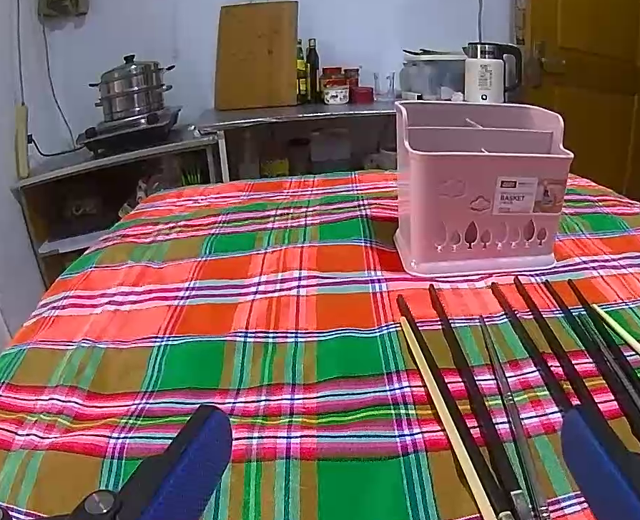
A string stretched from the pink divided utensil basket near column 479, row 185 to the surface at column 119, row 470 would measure 33.0 centimeters.
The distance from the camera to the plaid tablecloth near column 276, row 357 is 29.1 centimeters.
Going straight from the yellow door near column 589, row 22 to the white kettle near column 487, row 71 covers 61.9 centimeters.
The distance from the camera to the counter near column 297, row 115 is 134.1 centimeters.
